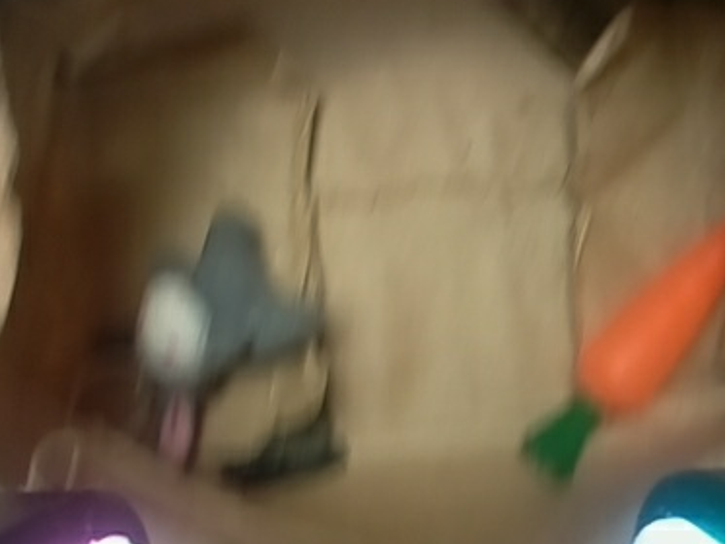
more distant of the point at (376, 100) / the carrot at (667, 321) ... The point at (376, 100)
